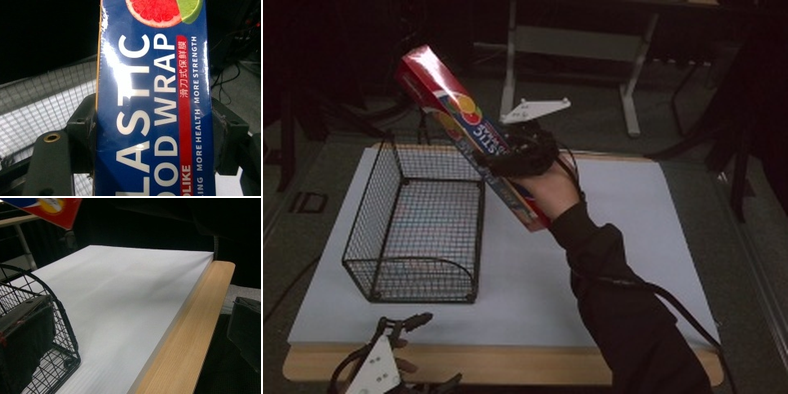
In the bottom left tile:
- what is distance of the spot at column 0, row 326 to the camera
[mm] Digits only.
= 60
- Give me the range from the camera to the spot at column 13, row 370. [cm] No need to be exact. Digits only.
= 6
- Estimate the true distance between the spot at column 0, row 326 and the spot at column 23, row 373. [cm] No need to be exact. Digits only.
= 2
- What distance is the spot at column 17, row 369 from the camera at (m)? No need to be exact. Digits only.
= 0.06
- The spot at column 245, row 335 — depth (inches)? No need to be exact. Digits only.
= 3
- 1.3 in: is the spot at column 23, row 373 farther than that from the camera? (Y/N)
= Y
